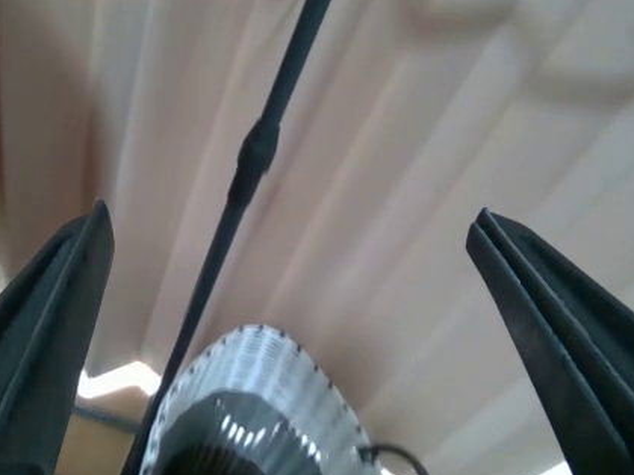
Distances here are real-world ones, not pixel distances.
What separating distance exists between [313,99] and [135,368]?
0.755m

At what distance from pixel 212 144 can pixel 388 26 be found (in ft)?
0.897

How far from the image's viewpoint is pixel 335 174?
28.77 inches

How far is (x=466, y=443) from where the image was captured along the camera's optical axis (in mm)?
1080

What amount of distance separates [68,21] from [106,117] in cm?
13.0

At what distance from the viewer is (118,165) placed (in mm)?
711

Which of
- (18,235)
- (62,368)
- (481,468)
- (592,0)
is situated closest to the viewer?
(62,368)

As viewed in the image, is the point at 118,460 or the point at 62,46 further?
the point at 118,460

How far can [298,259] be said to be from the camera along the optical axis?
2.805 feet

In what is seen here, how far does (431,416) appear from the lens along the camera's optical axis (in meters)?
1.042

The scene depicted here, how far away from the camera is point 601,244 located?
0.747 meters

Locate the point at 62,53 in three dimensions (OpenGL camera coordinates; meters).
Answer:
(-0.324, 0.235, -0.592)

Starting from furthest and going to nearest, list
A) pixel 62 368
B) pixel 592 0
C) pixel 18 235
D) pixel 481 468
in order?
pixel 481 468, pixel 18 235, pixel 592 0, pixel 62 368

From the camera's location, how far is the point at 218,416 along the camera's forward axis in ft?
2.791

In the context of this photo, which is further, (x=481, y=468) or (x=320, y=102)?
(x=481, y=468)

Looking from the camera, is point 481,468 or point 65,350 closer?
point 65,350

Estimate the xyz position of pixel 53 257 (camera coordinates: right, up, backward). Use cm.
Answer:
(-7.3, -0.6, -12.8)

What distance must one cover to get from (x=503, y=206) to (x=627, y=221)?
0.157m

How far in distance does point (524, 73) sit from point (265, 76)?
12.51 inches

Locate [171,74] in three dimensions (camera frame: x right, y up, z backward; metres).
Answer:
(-0.186, 0.207, -0.609)

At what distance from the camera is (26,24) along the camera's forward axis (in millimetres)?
562

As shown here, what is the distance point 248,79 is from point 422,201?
32.2cm

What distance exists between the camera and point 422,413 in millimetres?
1046
